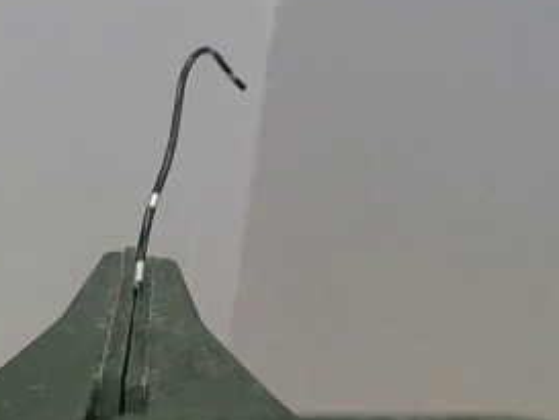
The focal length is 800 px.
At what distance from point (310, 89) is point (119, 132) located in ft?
0.63

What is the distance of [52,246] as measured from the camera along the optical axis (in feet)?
1.53

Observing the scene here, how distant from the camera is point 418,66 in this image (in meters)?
0.59

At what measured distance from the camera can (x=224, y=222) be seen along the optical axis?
2.223ft

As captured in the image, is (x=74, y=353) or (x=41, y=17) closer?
(x=74, y=353)

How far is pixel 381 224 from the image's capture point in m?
0.65

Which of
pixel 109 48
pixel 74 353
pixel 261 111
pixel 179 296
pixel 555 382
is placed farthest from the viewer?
pixel 261 111

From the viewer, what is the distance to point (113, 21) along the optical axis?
1.605 ft

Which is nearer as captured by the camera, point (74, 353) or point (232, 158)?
point (74, 353)

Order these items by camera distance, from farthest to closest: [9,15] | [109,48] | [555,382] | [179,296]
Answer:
[555,382], [109,48], [9,15], [179,296]

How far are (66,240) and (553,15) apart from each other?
1.119ft

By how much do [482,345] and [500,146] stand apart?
0.15m

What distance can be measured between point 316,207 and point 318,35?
14.2 centimetres

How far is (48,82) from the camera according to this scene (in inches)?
17.98

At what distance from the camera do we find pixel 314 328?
0.71 metres

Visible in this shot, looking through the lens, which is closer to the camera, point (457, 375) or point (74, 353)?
point (74, 353)

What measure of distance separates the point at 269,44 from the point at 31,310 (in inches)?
11.42

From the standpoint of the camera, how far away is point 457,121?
1.937 ft

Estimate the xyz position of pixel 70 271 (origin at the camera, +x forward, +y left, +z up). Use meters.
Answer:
(0.479, 0.128, -0.038)

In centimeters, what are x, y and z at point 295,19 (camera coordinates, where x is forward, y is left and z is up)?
(62.3, -1.2, 14.8)

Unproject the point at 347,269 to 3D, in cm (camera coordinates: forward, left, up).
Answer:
(67.6, -5.4, -4.8)

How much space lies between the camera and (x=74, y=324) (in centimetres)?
10.4

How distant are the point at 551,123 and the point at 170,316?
497 millimetres
